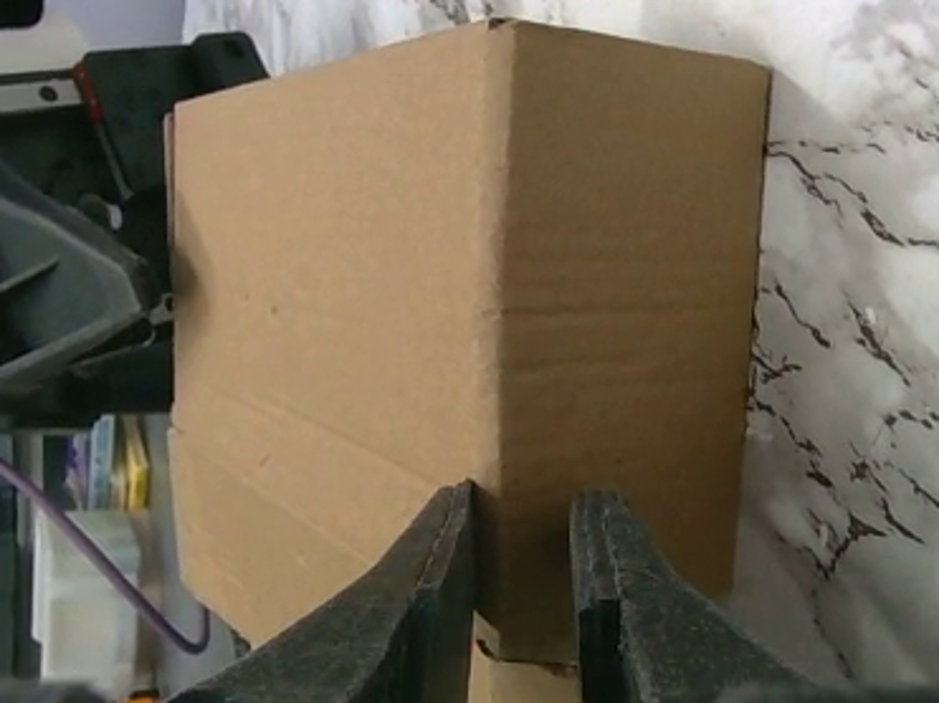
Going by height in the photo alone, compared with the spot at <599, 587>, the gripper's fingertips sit higher.
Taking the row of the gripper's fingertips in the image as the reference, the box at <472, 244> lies above it.
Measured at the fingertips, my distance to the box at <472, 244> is 0.039 meters.
